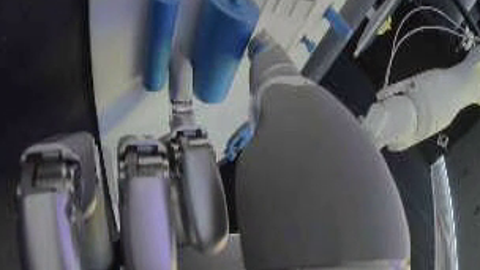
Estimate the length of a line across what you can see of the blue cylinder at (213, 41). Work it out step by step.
Actual span: about 3.1 cm
Edges: (194, 36), (244, 51)
Span in the image = sqrt((244 - 194)^2 + (51 - 36)^2) = 52 px
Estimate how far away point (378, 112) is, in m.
0.36
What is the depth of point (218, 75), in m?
0.13
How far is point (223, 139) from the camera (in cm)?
34.4
